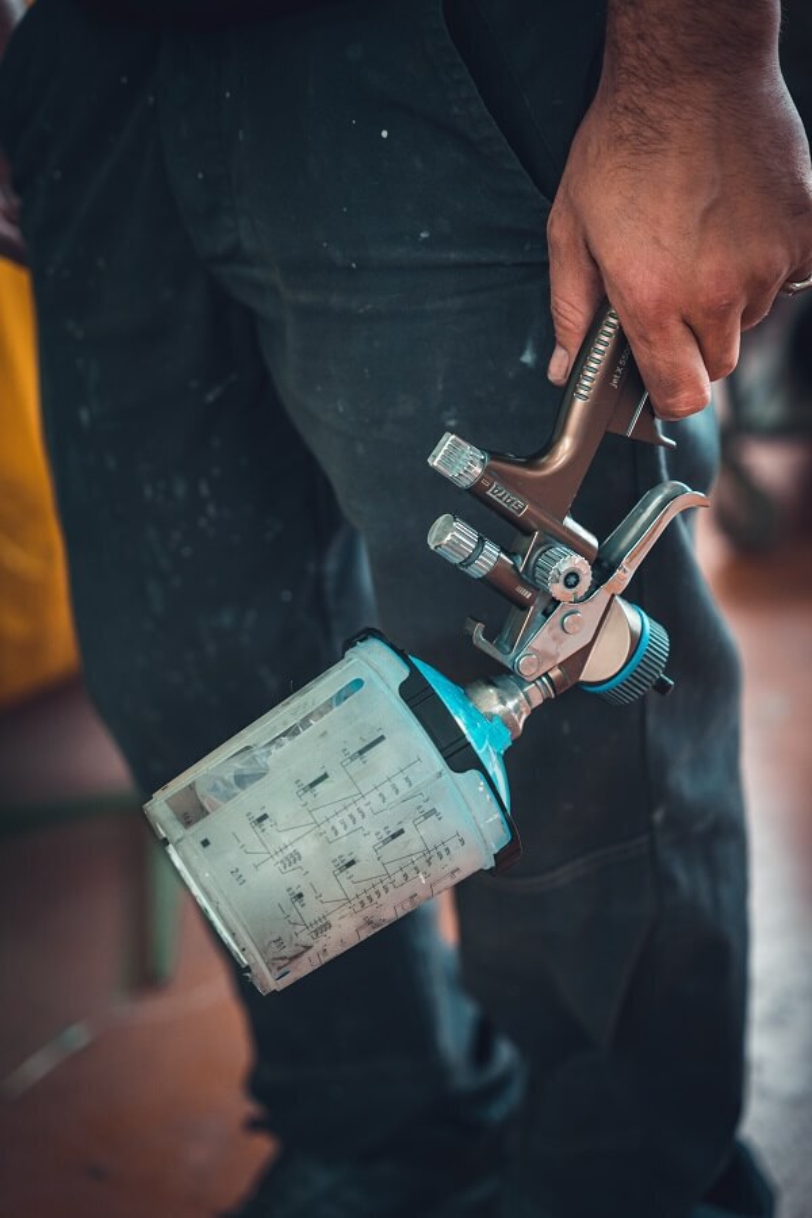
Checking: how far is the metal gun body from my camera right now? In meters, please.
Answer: Around 0.705 meters.
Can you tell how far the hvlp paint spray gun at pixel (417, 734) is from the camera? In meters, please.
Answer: Around 0.673 meters.
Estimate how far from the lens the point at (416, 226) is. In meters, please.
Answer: Around 0.723 meters.
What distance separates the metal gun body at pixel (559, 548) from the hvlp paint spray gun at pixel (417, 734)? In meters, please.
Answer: Around 0.096 meters.
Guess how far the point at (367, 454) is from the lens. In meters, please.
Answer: Around 0.770 meters.
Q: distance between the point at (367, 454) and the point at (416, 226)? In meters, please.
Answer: Around 0.102 meters.
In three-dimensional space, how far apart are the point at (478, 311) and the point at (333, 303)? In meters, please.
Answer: Around 0.063 meters.
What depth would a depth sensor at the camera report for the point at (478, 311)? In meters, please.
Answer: Around 0.730 meters.
